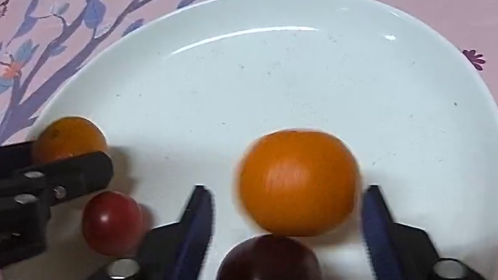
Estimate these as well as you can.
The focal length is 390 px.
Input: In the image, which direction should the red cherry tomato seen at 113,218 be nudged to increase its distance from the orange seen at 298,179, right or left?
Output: left
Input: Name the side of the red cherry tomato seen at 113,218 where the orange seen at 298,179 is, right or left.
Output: right
